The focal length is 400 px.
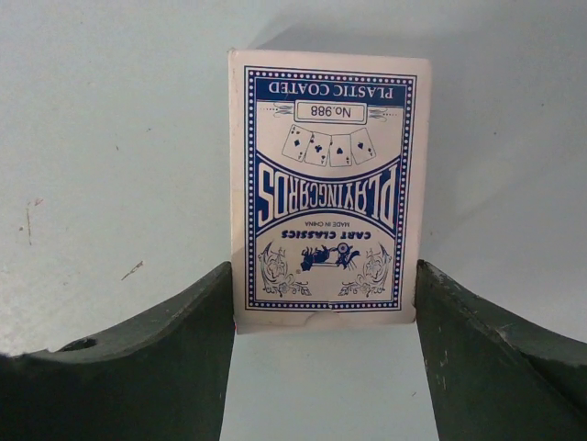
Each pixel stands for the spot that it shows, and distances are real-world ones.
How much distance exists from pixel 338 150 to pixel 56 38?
102 mm

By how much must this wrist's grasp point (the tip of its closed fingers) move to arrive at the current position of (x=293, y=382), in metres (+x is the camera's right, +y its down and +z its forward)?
(-0.012, 0.048, 0.012)

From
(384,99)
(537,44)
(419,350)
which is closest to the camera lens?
(419,350)

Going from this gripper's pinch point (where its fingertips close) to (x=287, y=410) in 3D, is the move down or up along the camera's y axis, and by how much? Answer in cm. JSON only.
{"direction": "down", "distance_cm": 6.1}

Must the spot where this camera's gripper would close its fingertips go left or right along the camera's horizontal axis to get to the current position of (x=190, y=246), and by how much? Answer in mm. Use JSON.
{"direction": "left", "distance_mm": 50}

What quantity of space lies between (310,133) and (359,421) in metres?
0.13

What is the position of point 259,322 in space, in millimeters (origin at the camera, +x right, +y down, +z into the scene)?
(-9, 28, 109)

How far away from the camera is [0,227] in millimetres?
148

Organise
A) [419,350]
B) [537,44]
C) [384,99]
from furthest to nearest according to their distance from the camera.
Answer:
[537,44]
[384,99]
[419,350]

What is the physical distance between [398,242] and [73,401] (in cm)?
9.2

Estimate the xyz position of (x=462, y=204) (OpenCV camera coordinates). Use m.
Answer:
(0.065, -0.006, 0.147)

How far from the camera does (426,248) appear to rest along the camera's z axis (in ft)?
0.49

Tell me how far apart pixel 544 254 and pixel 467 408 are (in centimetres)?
12.5

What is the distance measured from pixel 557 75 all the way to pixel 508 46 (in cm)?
2.2

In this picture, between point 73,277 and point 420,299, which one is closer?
point 420,299

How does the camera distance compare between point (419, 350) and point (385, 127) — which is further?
point (385, 127)

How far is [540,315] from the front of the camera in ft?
0.52

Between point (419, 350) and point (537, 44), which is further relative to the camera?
point (537, 44)

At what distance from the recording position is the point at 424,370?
7.5 cm

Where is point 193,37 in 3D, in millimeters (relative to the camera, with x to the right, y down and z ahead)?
(-33, -61, 135)

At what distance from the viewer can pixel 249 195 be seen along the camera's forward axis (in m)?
0.11

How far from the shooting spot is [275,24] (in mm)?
134

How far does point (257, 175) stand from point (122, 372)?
0.07 metres

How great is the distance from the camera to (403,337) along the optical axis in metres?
0.10

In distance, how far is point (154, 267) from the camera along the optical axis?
15.1cm

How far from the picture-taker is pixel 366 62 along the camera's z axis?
0.10 meters

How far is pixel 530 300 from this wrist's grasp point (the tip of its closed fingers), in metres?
0.09
